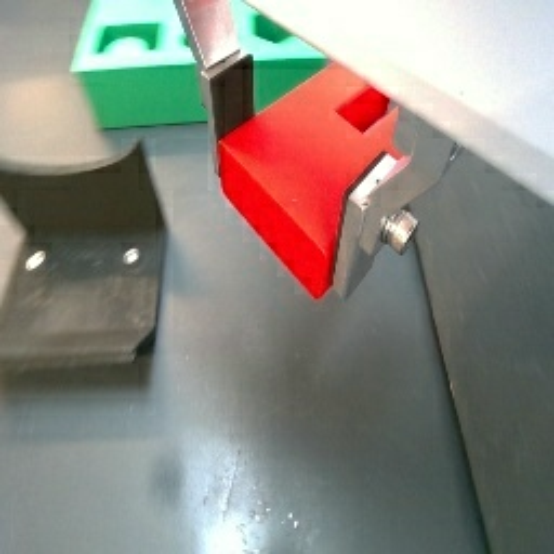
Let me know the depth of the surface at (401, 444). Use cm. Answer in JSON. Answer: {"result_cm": 22}
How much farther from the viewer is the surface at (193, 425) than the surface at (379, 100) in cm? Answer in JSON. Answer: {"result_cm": 4}
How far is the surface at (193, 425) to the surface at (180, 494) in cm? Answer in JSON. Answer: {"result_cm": 3}
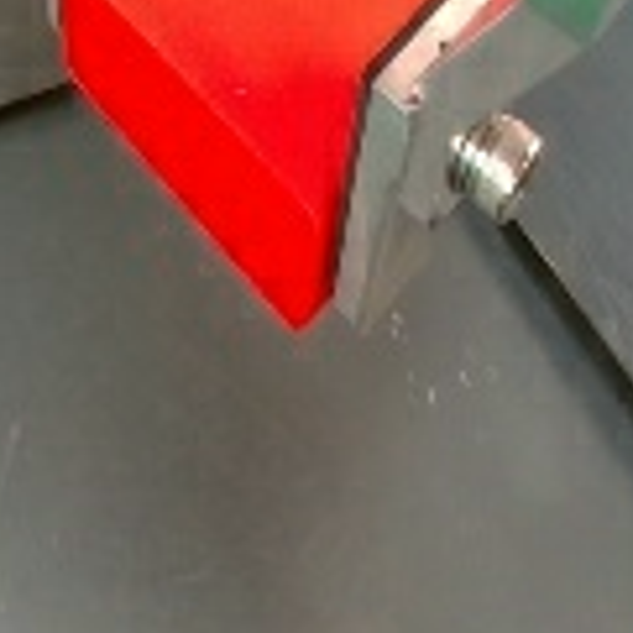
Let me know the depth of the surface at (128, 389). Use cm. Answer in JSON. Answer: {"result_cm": 24}
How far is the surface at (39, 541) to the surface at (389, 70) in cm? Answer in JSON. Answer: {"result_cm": 15}
